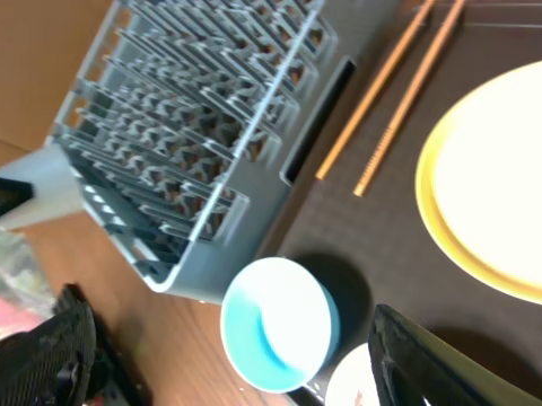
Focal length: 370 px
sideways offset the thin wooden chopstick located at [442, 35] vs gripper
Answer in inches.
I'd say 8.0 in to the right.
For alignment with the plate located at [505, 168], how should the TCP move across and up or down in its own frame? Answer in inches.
Move the gripper 8.7 in to the right and 1.0 in down.
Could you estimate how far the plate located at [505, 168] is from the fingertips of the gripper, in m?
approx 0.302 m
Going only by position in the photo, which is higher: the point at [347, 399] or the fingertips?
In the photo, the fingertips appear higher than the point at [347, 399].
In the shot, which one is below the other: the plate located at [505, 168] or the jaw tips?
In the shot, the jaw tips are below the plate located at [505, 168].
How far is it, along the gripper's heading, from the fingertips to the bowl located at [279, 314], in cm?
About 22.8 cm along the axis.
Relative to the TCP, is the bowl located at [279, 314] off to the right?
Yes.
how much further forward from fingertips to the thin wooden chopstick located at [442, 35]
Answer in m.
About 0.311 m.
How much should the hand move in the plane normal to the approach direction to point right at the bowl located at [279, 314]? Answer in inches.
Aligning the claw with the bowl located at [279, 314] in the gripper's own frame takes 2.1 in to the right and 7.7 in down.
